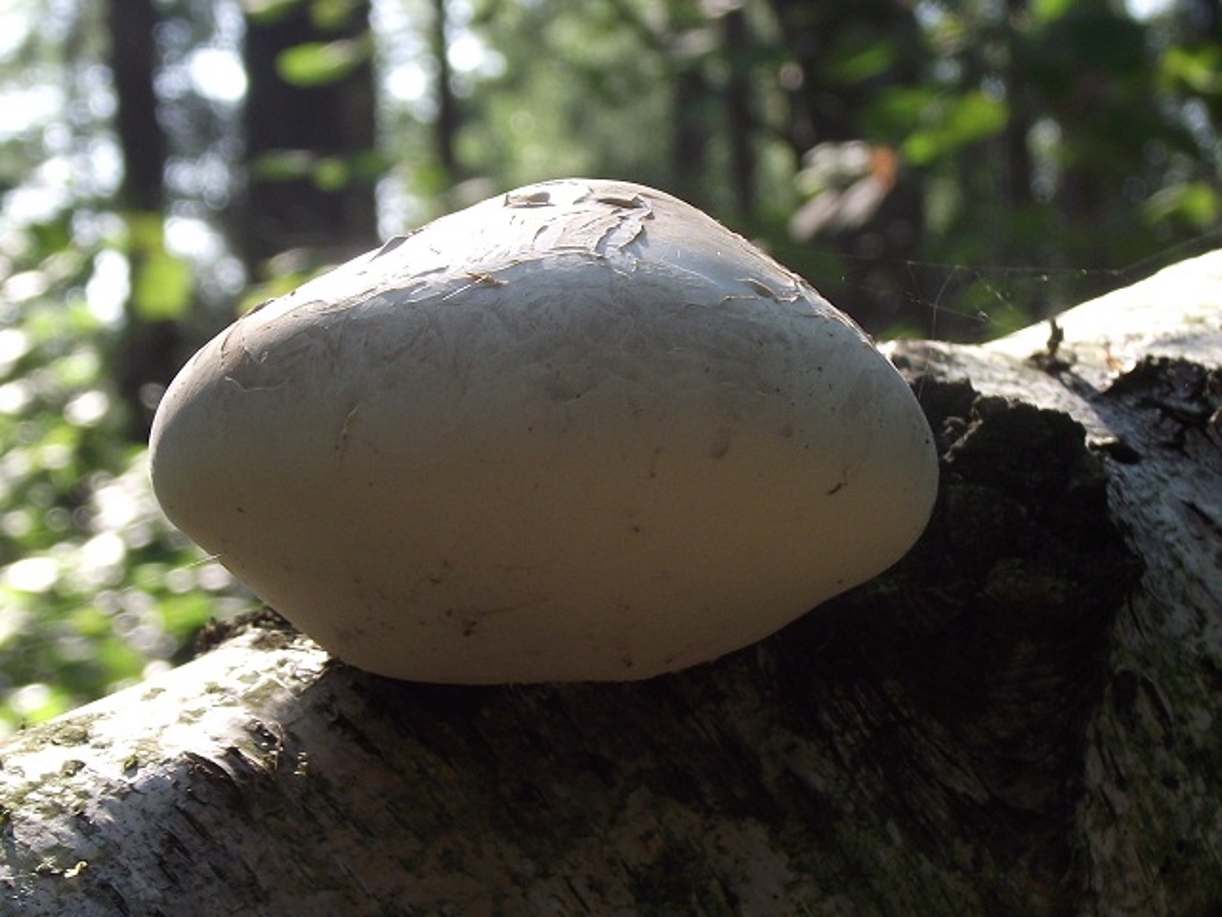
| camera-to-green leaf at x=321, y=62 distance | 1098 mm |
